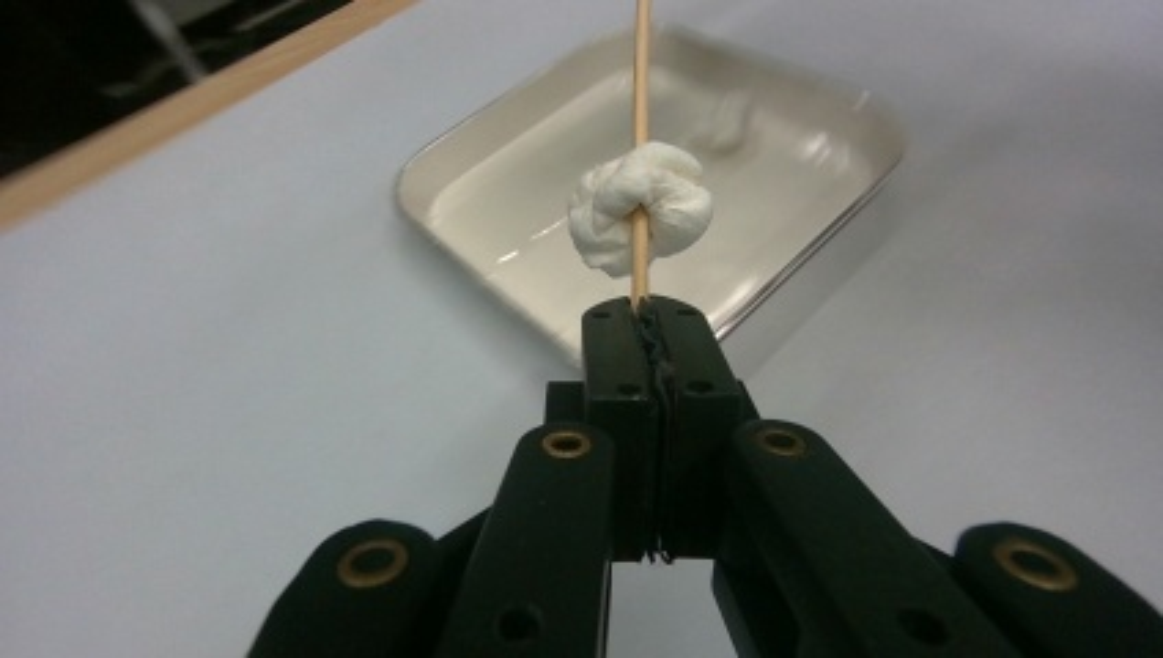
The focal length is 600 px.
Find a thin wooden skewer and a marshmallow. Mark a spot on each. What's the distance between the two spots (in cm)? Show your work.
Thin wooden skewer: pixel (640, 223), depth ≈ 14.2 cm
Marshmallow: pixel (648, 179), depth ≈ 13.7 cm
Offset across the image ≈ 0.9 cm
Depth offset = 14.2 − 13.7 = 0.5 cm
Distance = √(offset across the image² + depth offset²) = √(0.9² + 0.5²) = 1.0 cm
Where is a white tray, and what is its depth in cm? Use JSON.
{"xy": [489, 179], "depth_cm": 25.6}
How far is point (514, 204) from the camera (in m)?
0.245
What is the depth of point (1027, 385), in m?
0.167
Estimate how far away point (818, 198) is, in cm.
21.8
